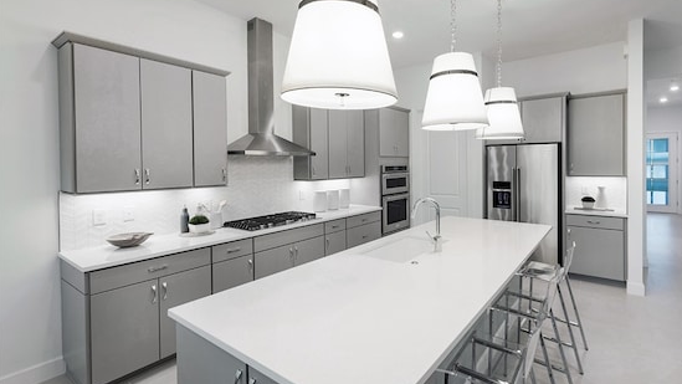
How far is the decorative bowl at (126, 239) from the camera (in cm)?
255.0
